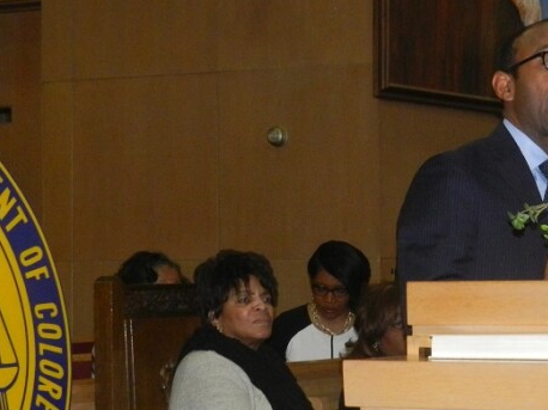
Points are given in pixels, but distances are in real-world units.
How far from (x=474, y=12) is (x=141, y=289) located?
6.17m

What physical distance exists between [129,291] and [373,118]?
504 centimetres

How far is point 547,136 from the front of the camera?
5.06 metres

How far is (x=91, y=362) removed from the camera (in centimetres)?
787

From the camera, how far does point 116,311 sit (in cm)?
649

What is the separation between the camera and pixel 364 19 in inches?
460

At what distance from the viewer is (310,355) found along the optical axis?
10.3 m

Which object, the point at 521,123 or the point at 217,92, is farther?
the point at 217,92

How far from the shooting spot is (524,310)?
3696mm

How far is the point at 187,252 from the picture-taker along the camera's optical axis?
1220 cm

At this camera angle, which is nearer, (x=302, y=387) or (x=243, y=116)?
(x=302, y=387)

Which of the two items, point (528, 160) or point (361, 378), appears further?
point (528, 160)

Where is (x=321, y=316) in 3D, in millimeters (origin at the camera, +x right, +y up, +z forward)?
(166, -392, 10415)

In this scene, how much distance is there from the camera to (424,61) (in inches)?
474

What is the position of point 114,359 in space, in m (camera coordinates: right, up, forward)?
(-0.35, -0.34, 6.49)

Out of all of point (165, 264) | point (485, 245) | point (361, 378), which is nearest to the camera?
point (361, 378)

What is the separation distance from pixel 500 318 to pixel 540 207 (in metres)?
0.16

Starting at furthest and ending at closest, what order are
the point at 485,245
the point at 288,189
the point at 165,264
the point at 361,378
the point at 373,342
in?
1. the point at 288,189
2. the point at 165,264
3. the point at 373,342
4. the point at 485,245
5. the point at 361,378

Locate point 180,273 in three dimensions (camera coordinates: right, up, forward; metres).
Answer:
(-0.32, -0.23, 10.04)

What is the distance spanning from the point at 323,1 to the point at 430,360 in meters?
8.37

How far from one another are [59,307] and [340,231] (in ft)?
22.4

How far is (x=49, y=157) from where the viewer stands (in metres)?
12.8

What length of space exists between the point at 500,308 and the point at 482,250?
1186 millimetres
